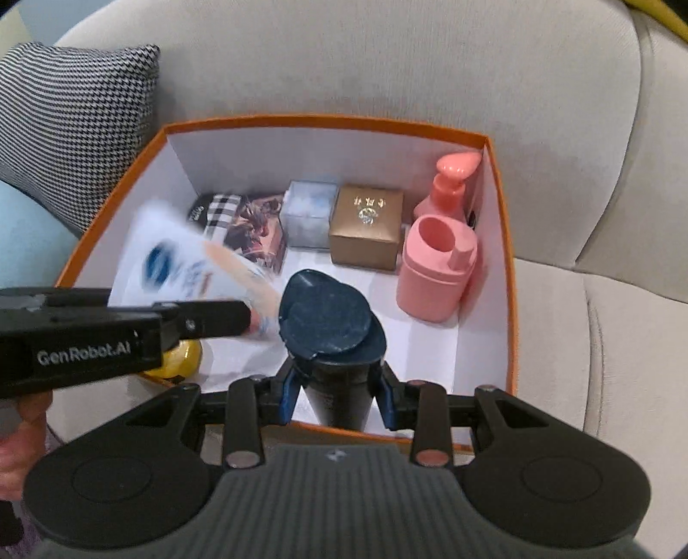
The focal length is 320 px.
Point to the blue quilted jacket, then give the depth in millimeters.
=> This photo doesn't show any blue quilted jacket.
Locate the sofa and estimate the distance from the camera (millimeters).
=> [387, 59], 213 millimetres
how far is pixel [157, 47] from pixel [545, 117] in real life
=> 355 millimetres
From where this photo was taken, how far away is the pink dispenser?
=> 205 millimetres
